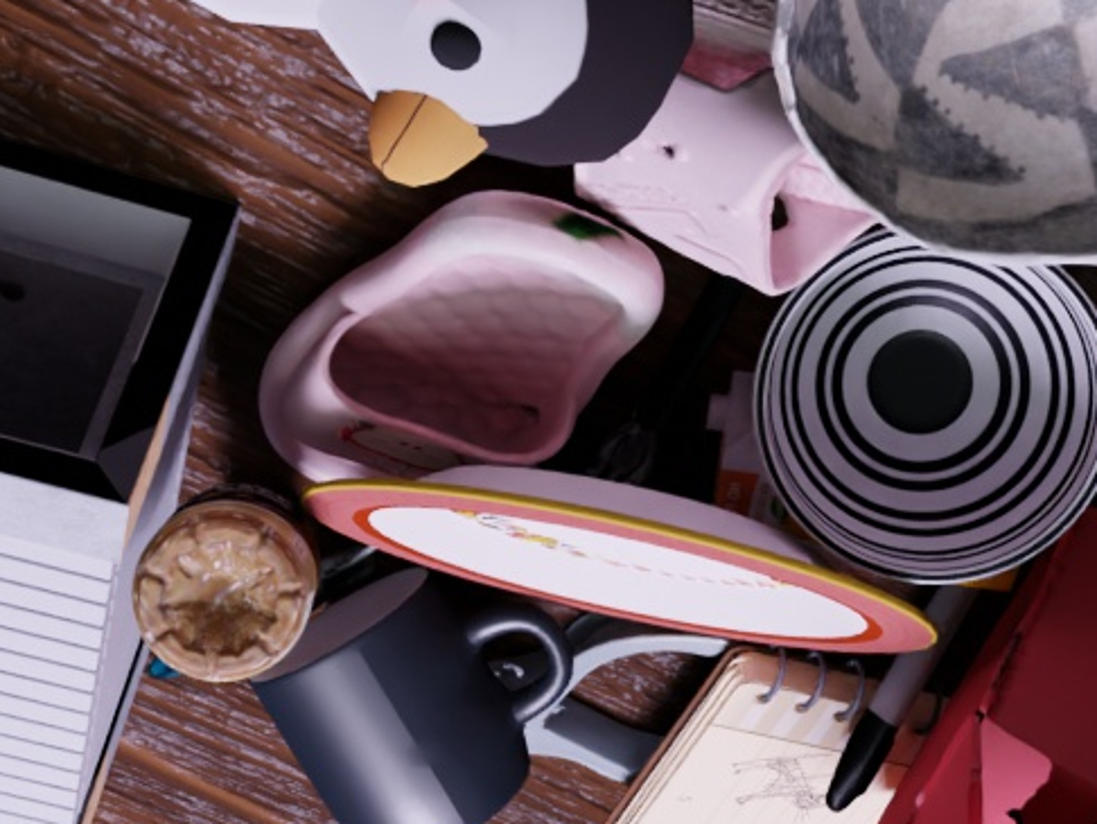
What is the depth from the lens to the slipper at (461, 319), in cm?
72.2
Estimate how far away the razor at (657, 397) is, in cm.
76.0
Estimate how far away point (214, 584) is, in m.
0.73
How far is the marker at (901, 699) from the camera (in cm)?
82.6
